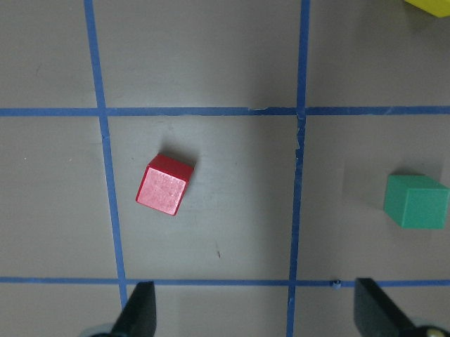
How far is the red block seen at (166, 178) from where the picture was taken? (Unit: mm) Roughly 378 mm.
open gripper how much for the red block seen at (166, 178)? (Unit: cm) I'd estimate 5.1 cm.
